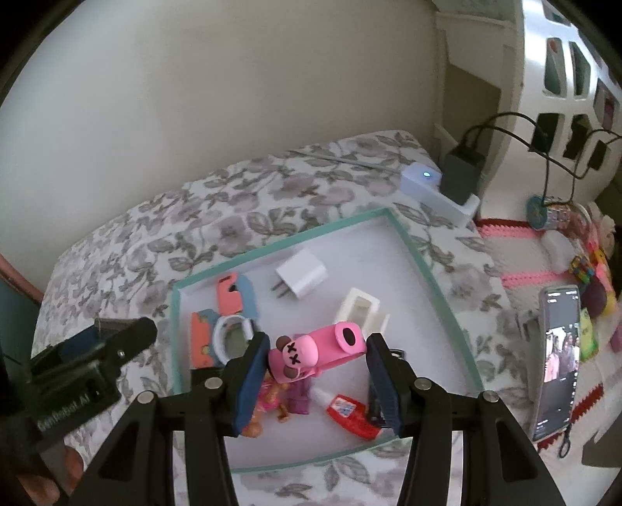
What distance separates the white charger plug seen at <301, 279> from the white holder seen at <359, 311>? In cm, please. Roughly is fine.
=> 7
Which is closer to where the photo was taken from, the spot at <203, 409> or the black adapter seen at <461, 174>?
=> spot at <203, 409>
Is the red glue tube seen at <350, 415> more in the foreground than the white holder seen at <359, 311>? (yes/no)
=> yes
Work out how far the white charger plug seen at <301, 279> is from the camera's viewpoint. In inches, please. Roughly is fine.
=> 10
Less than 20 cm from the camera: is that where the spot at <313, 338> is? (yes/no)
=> yes
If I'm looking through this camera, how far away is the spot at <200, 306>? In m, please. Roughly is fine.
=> 0.28
